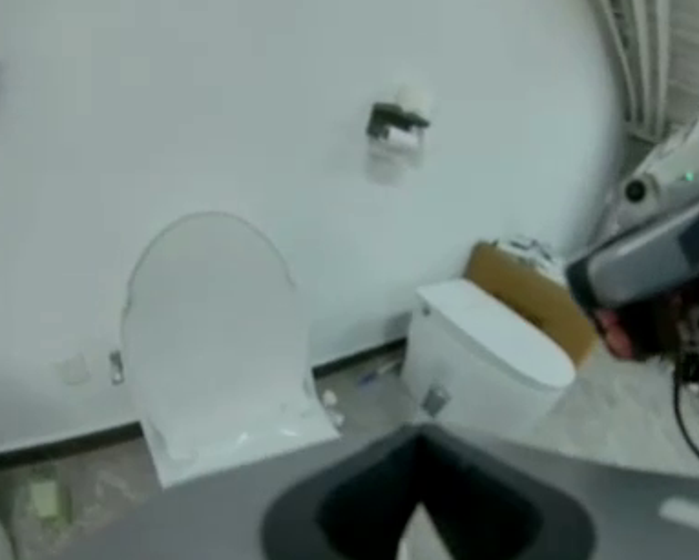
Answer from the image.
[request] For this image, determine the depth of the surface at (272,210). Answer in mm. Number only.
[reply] 775
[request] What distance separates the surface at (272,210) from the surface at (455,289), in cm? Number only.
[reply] 80
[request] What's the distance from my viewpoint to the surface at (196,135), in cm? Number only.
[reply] 59
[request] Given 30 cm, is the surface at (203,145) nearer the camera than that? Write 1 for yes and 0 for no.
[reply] 0
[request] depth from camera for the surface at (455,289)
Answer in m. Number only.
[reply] 1.14
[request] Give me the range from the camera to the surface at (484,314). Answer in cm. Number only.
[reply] 100
